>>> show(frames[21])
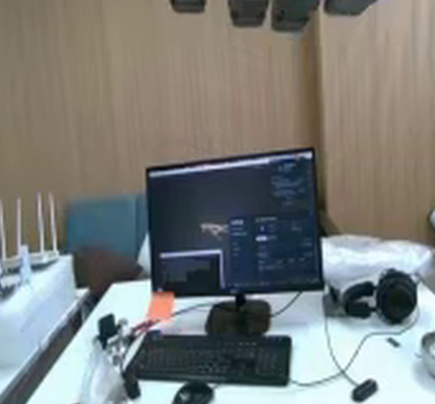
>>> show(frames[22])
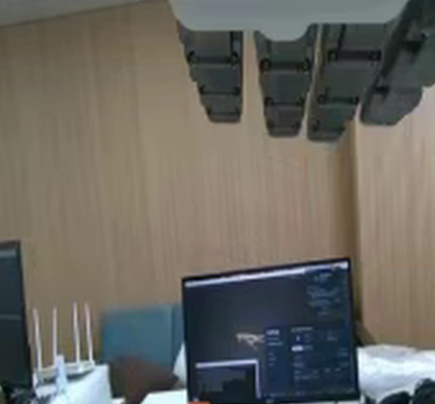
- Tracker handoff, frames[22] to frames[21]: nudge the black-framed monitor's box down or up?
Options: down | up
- up
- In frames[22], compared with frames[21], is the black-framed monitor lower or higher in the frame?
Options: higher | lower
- lower
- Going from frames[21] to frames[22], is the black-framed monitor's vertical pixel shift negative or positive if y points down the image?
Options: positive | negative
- positive
